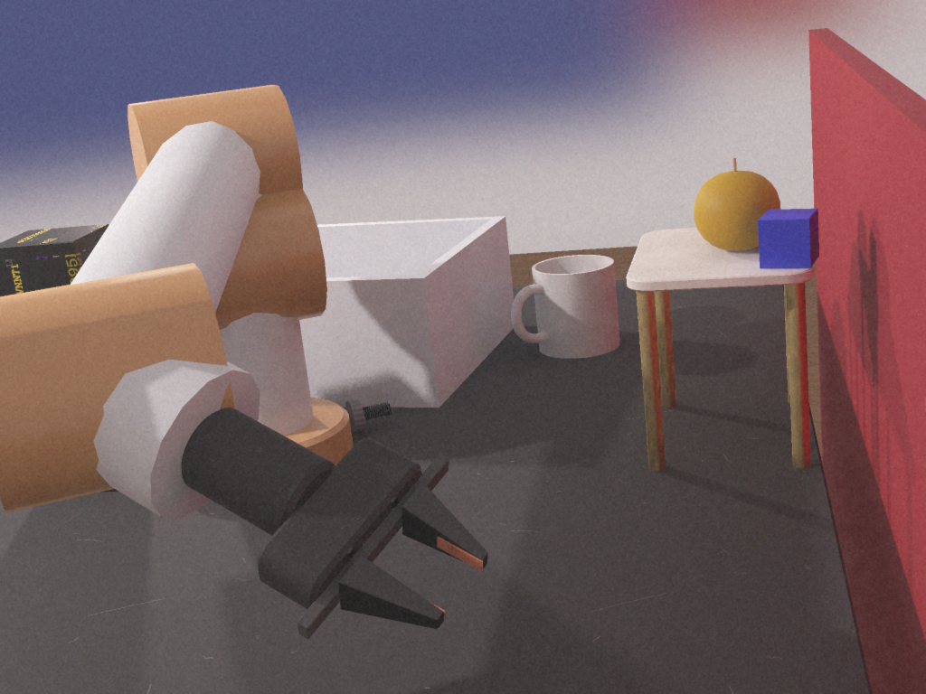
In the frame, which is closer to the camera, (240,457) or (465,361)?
(240,457)

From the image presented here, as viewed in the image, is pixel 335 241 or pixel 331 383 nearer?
pixel 331 383

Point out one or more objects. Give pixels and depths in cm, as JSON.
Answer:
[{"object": "mug", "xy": [571, 306], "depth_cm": 123.5}, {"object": "block", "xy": [788, 239], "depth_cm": 89.0}]

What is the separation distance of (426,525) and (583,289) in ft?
2.17

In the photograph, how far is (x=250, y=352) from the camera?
99.5cm

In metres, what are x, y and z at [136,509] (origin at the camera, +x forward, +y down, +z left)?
(0.997, 0.126, 0.254)

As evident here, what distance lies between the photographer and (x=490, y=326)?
1.30m

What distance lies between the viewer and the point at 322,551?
577 millimetres

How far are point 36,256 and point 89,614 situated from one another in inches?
11.84

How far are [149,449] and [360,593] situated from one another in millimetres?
122

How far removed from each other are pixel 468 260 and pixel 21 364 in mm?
677

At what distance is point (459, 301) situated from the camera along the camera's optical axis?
1210 millimetres

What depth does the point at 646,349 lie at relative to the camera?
93.3 cm

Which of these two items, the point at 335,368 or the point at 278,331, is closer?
the point at 278,331

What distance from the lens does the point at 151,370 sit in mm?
613

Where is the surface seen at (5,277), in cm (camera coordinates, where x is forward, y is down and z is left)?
(99.7, -5.4, 35.5)

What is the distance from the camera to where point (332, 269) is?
1.42 m

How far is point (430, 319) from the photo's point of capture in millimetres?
1134
